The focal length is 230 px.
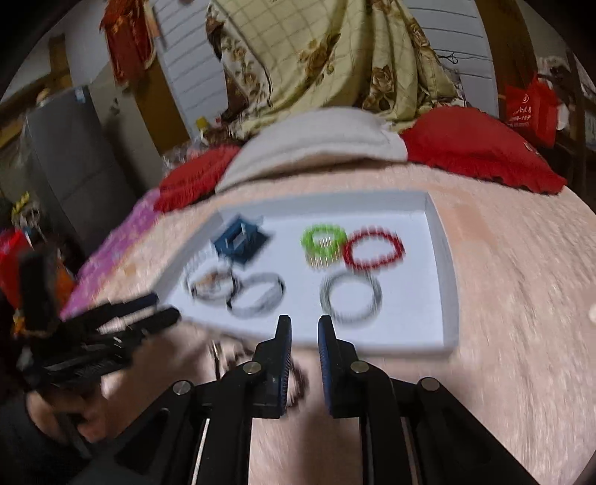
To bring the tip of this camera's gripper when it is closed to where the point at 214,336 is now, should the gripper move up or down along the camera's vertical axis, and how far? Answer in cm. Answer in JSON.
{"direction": "down", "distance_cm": 3.6}

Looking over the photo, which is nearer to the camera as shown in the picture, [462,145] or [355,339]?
[355,339]

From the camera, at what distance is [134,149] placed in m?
1.272

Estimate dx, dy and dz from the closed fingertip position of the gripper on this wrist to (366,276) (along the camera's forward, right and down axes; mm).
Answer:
(85, 62, -26)

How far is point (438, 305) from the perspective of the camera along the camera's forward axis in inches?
6.81

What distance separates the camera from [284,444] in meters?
0.127

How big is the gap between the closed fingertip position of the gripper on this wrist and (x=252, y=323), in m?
0.101

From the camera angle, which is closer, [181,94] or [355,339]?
[355,339]

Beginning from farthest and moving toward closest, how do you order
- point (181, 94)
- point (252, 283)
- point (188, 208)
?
1. point (181, 94)
2. point (188, 208)
3. point (252, 283)

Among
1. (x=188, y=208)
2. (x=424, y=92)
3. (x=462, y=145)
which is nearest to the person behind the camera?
(x=462, y=145)

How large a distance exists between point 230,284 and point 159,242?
312mm

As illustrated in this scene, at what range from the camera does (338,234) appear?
0.263m

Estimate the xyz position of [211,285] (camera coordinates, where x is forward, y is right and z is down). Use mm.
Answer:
(274, -112, 25)

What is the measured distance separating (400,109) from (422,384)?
1.017 metres

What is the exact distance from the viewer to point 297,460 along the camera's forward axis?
0.116 meters

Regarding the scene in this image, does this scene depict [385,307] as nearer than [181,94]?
Yes

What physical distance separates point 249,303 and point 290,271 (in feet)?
0.188

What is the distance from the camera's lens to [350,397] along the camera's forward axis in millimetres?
64

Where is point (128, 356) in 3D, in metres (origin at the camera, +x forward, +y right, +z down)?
(0.118, -0.120, 0.064)

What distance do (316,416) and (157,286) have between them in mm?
258

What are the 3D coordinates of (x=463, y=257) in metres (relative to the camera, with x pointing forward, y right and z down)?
(0.194, 0.169, -0.008)

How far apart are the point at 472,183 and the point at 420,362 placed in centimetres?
32.7

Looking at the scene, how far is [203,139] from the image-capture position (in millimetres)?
891

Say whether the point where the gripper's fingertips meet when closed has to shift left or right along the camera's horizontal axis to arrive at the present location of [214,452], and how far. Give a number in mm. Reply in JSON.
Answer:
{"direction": "left", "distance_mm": 22}

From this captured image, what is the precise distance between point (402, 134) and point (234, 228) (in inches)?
19.15

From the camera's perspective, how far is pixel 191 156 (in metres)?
0.932

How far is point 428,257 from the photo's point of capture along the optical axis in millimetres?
214
